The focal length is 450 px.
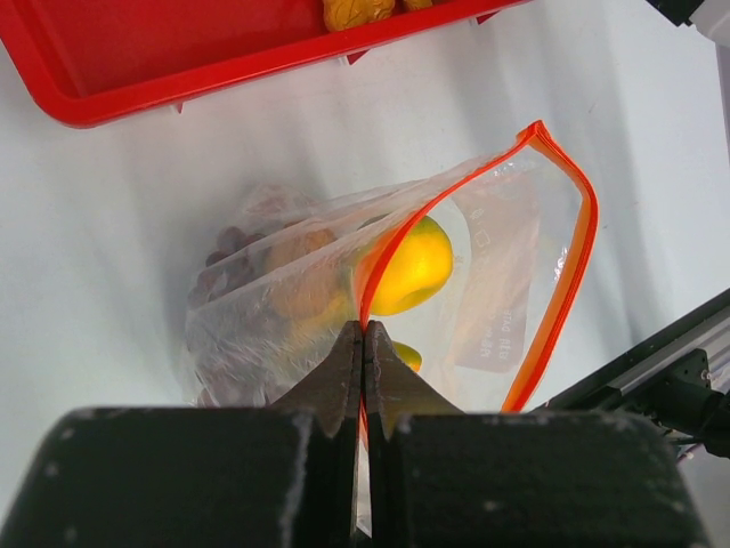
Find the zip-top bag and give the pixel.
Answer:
[285,297]

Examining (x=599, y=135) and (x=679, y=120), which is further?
(x=679, y=120)

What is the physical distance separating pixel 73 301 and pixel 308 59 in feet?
0.767

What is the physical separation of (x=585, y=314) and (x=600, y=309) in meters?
0.027

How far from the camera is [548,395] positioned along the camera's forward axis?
0.510 metres

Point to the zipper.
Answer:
(538, 133)

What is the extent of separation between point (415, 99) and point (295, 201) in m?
0.149

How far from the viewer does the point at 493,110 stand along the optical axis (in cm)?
44.8

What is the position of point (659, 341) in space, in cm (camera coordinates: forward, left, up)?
(59.3, -39.0, -9.6)

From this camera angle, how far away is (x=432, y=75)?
418mm

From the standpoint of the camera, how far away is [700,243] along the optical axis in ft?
1.984

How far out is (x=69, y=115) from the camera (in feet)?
0.806

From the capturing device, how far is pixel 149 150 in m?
0.328

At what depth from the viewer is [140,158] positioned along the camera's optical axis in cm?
32.6

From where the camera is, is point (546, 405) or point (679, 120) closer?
point (546, 405)

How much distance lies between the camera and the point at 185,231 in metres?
0.341

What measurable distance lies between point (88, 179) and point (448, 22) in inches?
11.25

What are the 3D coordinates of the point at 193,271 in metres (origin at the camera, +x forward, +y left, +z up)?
(0.345, 0.134, 0.000)

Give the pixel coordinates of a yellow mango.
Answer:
(415, 268)
